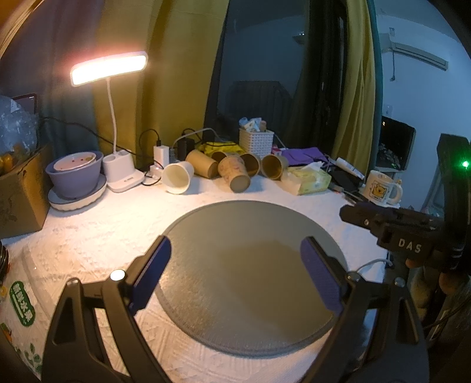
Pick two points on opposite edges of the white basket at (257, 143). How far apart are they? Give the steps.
Actual size ≈ 12.0 cm
Edge pixels: (239, 142), (272, 144)
Apparent size = √((272 − 239)² + (144 − 142)²) = 33 px
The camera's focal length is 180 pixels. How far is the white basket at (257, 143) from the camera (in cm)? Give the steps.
Distance = focal length × actual size ÷ apparent size = 180 × 12.0 ÷ 33 = 65.5 cm
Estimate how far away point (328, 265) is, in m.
0.08
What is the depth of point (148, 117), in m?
0.44
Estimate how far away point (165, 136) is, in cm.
49.2
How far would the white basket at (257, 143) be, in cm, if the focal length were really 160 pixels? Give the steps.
Distance = focal length × actual size ÷ apparent size = 160 × 12.0 ÷ 33 = 58.2 cm
